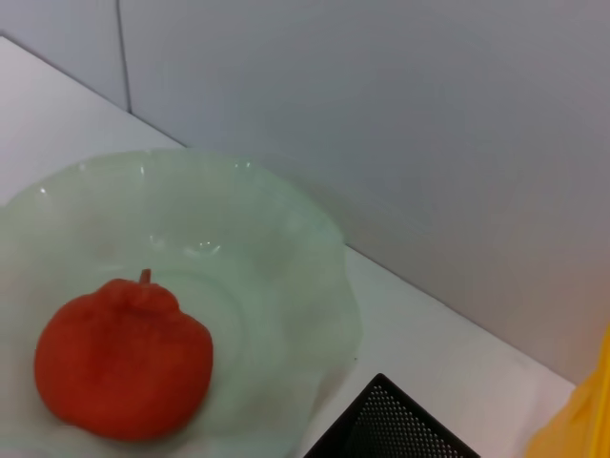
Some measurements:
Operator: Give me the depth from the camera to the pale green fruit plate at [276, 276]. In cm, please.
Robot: approximately 38.9 cm
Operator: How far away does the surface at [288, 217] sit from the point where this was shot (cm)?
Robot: approximately 40.3 cm
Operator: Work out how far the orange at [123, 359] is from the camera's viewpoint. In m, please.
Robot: approximately 0.285 m
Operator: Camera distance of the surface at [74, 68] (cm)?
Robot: approximately 48.2 cm
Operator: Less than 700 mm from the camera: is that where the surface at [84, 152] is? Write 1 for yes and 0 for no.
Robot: 1
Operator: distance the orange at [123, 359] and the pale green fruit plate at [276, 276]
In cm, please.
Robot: approximately 12.8 cm
